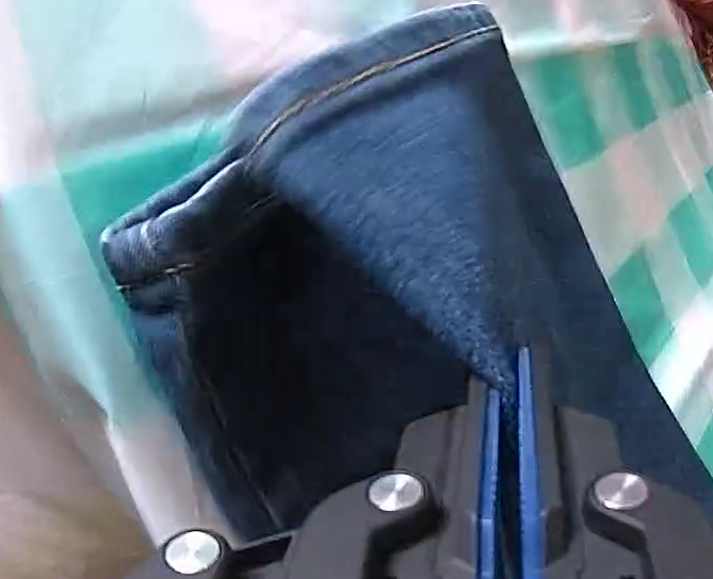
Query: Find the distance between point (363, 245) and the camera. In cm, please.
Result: 13.0 cm
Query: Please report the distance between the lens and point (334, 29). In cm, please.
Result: 21.1 cm
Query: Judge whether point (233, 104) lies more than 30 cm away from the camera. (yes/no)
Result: no
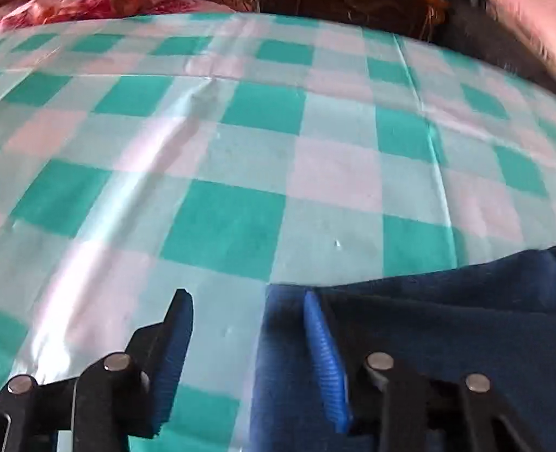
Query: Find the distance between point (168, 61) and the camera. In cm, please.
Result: 29.8 cm
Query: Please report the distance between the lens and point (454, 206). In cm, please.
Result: 21.3 cm
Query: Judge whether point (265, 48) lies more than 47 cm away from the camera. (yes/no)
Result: no
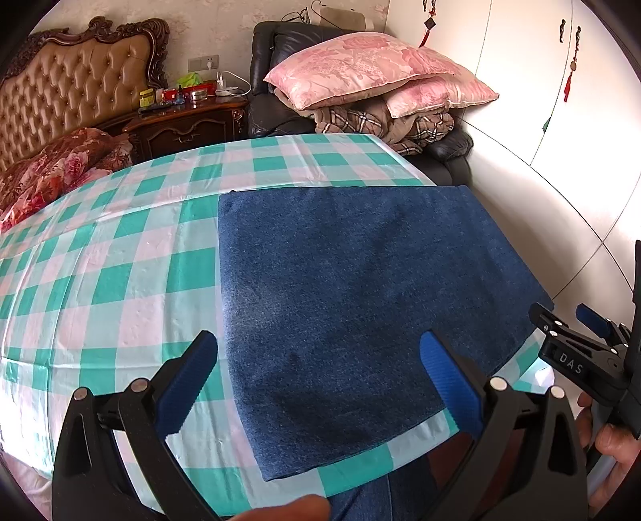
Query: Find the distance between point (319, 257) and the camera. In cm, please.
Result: 22.2 cm
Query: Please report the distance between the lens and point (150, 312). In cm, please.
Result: 20.0 cm
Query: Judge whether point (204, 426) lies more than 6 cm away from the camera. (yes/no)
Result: yes
